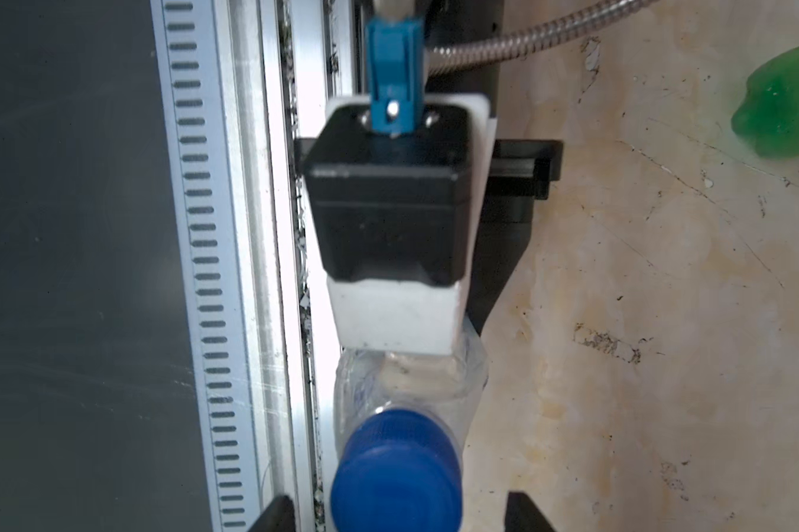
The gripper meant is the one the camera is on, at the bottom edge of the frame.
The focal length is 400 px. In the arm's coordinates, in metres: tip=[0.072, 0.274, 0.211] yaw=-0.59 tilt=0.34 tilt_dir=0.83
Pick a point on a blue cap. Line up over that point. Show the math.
Blue cap: at (395, 493)
Spot straight below the gripper: (403, 524)
Offset right in the picture ≈ -0.002 m
Offset up in the picture ≈ 0.008 m
Picture right, in the arm's axes = (cos(yaw), sin(yaw)) = (cos(-0.59), sin(-0.59)) = (0.831, -0.556)
Picture up, in the arm's axes = (-sin(yaw), cos(yaw)) = (0.556, 0.831)
Move = offset right × picture right + offset up × picture up = -0.002 × (0.831, -0.556) + 0.008 × (0.556, 0.831) = (0.003, 0.008) m
New position = tip + move = (0.072, 0.274) + (0.003, 0.008) = (0.075, 0.282) m
Distance to move = √(0.003² + 0.008²) = 0.009 m
Lined up to begin with (within 0.02 m)? 0.009 < 0.02, so yes
